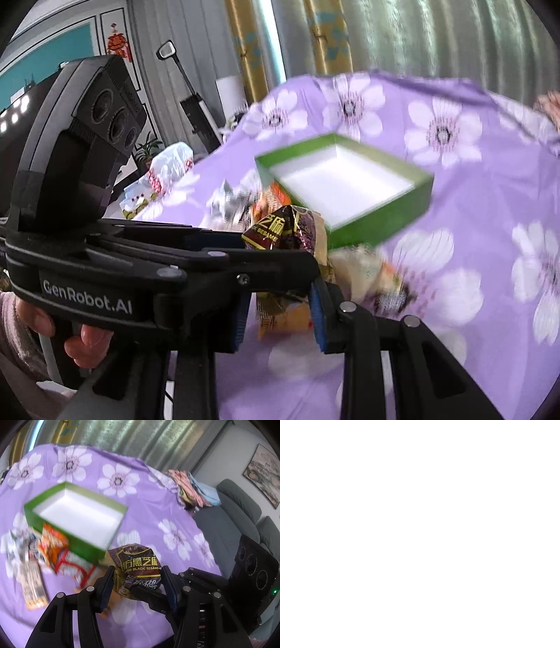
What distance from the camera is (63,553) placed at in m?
0.201

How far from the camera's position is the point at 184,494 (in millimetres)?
674

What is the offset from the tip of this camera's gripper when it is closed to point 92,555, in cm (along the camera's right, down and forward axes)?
(-9.5, -0.3, 7.7)

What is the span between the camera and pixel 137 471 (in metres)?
0.548

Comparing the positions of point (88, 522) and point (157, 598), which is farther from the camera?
point (88, 522)

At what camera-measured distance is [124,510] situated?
0.349 meters

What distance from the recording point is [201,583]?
0.121m

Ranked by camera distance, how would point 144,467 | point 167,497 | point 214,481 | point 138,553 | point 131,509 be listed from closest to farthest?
point 138,553 → point 131,509 → point 144,467 → point 167,497 → point 214,481

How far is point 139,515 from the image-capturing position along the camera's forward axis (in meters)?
0.466

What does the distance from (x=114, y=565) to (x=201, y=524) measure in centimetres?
77.2

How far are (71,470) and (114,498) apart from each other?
0.979ft

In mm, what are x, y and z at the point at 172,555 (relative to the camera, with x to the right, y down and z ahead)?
(126, 59, 399)

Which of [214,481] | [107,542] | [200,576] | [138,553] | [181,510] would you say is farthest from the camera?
[214,481]

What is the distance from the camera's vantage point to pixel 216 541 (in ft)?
2.079

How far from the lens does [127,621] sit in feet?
0.582

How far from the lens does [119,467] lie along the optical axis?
0.499m

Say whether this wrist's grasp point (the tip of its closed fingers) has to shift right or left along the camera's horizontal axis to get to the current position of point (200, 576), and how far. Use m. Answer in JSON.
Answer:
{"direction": "right", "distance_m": 0.094}

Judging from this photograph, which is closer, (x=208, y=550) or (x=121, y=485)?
(x=121, y=485)

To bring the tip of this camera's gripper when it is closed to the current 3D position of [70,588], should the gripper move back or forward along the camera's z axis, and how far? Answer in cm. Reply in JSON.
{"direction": "forward", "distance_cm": 4.2}

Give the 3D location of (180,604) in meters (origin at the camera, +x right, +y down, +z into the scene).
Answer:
(0.030, 0.046, 0.063)

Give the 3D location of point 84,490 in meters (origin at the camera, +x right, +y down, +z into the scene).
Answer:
(-0.187, -0.169, 0.310)

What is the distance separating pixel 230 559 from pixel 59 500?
101.1 cm

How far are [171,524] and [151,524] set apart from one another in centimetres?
18.4

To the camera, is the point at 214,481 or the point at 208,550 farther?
the point at 214,481

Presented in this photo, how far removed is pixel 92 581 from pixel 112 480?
0.519 m

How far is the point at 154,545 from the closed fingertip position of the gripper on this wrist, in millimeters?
266

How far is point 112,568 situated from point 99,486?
52.2cm
